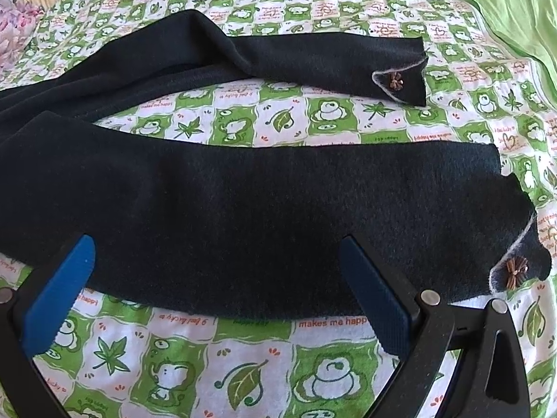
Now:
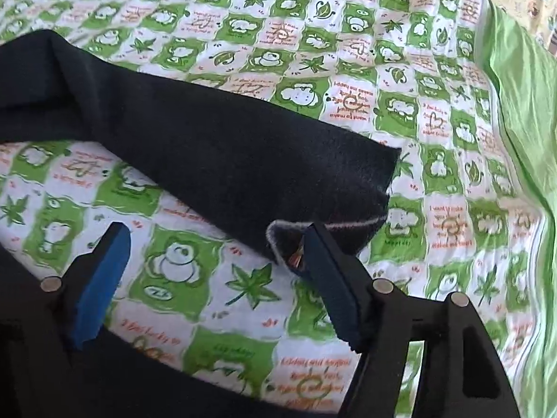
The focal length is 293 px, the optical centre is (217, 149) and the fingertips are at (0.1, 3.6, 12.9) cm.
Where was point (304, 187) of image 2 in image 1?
[381, 59]
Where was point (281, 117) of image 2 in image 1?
[353, 36]
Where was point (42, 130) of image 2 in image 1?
[193, 79]
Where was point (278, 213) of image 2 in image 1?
[374, 70]
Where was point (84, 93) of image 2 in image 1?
[229, 45]
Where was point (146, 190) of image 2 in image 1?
[290, 89]
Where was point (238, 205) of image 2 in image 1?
[350, 74]
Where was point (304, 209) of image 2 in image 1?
[386, 67]
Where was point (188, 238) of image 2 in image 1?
[330, 99]
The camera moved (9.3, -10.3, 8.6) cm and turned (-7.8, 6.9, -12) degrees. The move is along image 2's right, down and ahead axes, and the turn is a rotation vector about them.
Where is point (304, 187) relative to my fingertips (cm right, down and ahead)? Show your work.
Same point in image 1: (381, 59)
Lens distortion: too large to triangulate
Depth: about 14.5 cm
Right of the camera: about 4.5 cm
Down from the camera: about 2.0 cm
From the fingertips = (right, down, depth) - fingertips = (4.5, 2.0, 14.5) - (0.1, 3.6, 12.9) = (4.4, -1.6, 1.6) cm
Between the fingers? no
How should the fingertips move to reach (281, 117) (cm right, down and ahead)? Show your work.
Same point in image 1: (353, 36)
Lens distortion: too large to triangulate
Depth: about 17.4 cm
Right of the camera = (x - centre x) * depth / focal length = (281 - 217) * 17.4 / 293 = 3.8 cm
Down from the camera = (y - centre y) * depth / focal length = (117 - 149) * 17.4 / 293 = -1.9 cm
From the fingertips = (right, down, depth) - fingertips = (3.8, -1.9, 17.4) - (0.1, 3.6, 12.9) = (3.7, -5.5, 4.5) cm
Between the fingers? no
